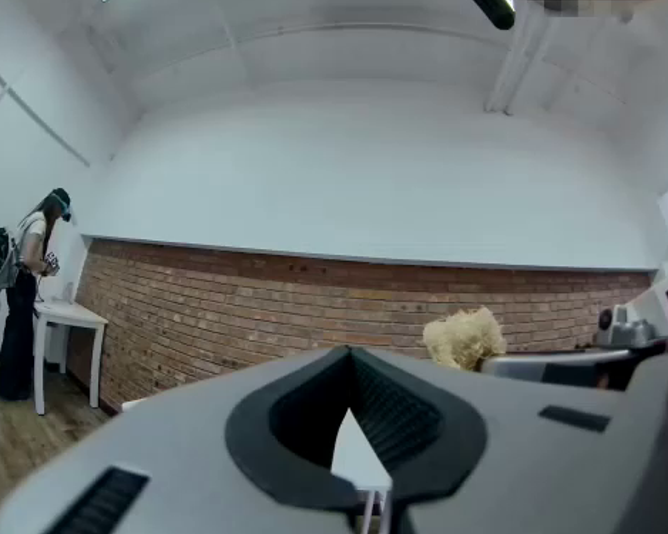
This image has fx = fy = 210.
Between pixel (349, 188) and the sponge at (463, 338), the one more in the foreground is the sponge at (463, 338).
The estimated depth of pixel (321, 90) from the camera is 1.48 meters.
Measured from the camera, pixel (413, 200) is 1.12 meters away.
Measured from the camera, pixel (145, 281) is 1.34 meters away.
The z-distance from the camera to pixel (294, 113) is 1.42 meters.
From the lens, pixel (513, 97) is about 1.10 meters away.
